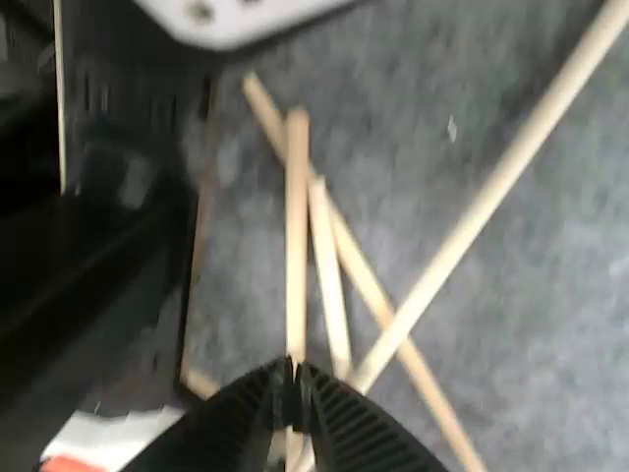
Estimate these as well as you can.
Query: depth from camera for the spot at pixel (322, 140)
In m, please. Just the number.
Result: 0.118
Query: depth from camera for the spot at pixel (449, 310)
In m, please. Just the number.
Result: 0.146
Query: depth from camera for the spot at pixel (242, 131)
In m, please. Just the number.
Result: 0.119
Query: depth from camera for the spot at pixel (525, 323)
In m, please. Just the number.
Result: 0.146
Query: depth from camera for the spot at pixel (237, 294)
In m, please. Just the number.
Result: 0.151
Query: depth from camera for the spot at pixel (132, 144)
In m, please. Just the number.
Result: 0.122
